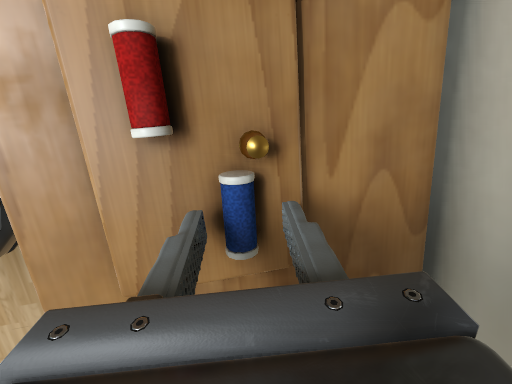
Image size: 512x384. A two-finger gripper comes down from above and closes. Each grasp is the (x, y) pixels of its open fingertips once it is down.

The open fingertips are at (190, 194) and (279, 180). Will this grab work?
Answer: Yes

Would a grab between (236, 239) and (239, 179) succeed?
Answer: No

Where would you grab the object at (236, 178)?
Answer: [[205, 214], [268, 207]]

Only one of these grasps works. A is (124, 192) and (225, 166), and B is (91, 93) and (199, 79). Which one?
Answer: B

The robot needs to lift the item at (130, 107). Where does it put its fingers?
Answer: [[106, 89], [185, 81]]

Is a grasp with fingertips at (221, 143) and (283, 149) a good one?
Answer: Yes

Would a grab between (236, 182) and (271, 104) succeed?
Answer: No

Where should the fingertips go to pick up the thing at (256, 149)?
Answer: [[211, 136], [292, 151]]

